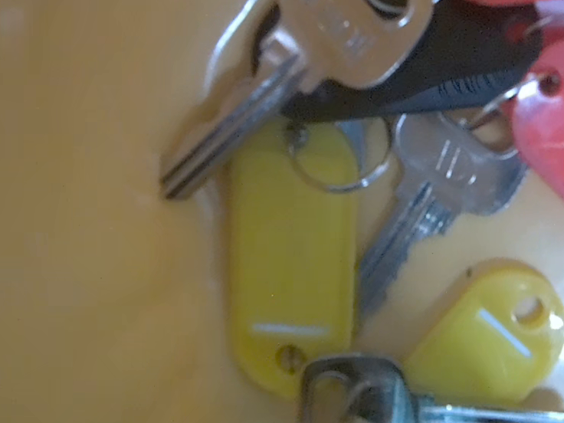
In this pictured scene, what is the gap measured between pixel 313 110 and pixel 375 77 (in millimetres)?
12

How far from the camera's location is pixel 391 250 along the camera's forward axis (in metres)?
0.095

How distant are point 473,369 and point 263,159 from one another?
2.15 inches

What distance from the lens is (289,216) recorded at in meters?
0.095

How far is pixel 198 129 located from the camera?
92 mm

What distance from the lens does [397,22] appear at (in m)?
0.080

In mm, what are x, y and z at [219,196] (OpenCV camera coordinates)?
(-10, -3, 99)

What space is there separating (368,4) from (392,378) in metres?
0.063

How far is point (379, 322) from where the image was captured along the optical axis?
10.0cm

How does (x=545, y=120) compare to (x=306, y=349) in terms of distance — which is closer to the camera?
(x=545, y=120)

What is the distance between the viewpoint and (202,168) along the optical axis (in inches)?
3.62

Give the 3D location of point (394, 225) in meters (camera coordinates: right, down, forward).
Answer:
(0.021, 0.003, 0.094)

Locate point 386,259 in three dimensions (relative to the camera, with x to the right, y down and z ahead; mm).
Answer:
(20, 8, 96)

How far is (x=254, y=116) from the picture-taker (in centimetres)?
9.0

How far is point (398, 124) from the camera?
8.8 centimetres

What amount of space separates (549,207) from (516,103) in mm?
24

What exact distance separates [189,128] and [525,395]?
0.256ft

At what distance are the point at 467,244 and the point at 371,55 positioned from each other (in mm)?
38

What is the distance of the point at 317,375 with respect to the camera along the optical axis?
100 millimetres
